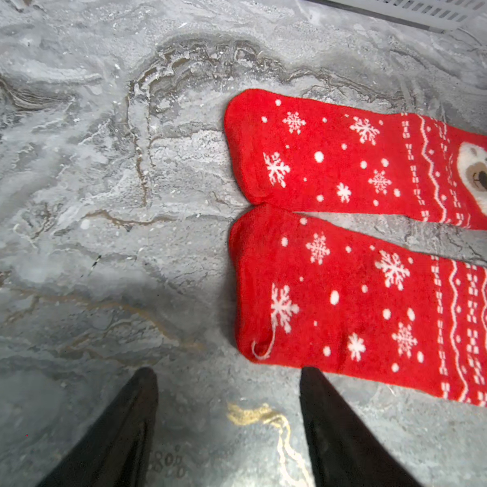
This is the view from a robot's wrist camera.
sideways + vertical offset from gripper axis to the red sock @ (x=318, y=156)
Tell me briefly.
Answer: You'd move 0.061 metres right and 0.047 metres up.
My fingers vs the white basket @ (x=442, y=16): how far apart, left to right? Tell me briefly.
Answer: Should be 0.198 metres right.
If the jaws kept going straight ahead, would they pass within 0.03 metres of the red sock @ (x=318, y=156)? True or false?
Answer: False.
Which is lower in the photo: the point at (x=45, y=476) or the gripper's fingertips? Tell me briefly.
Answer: The point at (x=45, y=476) is lower in the photo.
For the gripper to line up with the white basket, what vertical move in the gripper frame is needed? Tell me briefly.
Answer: 0.142 metres up relative to the gripper axis.
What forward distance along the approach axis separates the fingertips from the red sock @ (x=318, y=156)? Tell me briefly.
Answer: 0.128 metres or so.
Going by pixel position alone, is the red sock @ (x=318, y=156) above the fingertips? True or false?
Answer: True.
